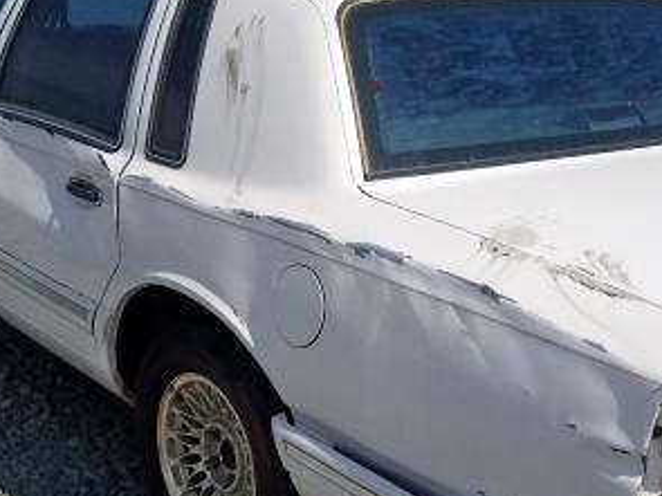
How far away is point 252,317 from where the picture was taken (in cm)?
272

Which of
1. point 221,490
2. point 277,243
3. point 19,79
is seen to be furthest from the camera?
point 19,79

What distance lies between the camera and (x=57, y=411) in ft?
13.8

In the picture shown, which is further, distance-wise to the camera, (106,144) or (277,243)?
(106,144)

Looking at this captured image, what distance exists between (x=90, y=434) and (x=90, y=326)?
0.84m

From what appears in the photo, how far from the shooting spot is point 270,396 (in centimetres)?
279

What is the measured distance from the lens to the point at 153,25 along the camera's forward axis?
10.6ft

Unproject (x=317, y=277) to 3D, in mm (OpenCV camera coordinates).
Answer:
(-29, 63, 2525)

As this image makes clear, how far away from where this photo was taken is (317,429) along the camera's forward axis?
2.61 m

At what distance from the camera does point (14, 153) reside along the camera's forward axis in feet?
11.8

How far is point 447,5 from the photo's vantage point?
3.14m

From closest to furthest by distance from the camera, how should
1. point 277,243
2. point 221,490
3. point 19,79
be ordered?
point 277,243 < point 221,490 < point 19,79

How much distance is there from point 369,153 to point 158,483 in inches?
46.4

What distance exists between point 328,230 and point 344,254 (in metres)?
0.09

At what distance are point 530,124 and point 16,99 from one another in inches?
64.0

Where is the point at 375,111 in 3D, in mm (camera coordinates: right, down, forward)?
(106, -321, 2808)

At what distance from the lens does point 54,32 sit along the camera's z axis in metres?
3.67

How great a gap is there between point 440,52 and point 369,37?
0.66ft

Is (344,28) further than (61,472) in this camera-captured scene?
No

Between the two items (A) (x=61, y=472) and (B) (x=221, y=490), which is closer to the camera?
(B) (x=221, y=490)

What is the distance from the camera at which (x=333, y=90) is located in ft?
9.13

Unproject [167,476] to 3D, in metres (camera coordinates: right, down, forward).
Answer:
(-0.45, 0.63, 3.23)

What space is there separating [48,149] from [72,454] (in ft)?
3.51
